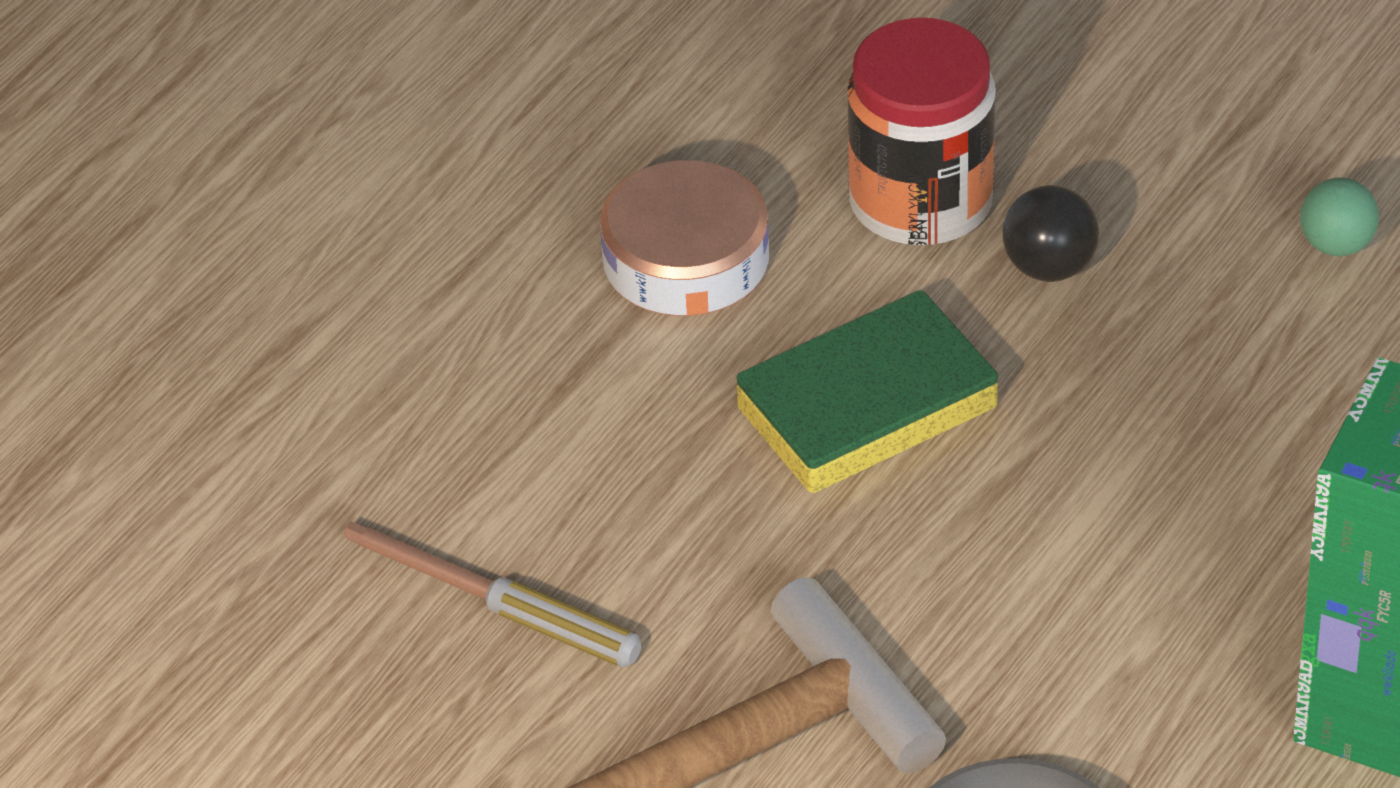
What is the distance between the camera and point 182,398 in feet? No need to be exact. Number only.
8

Tell me the distance from the viewpoint to the screwdriver @ 514,601. Give it in feet. No need to be exact. Number only.
7

Guess how far the sponge @ 867,390 is from the lens. Give it in feet. No need to be exact. Number only.
8

What is the distance between the camera and the hammer @ 794,705 in feet? No need to be exact. Number only.
7

What's the range from the camera to the can @ 684,238 in feet? No need to be exact. Number only.
8

How far does the camera sit from point 1201,240 in feet? No need to be exact. Number only.
8

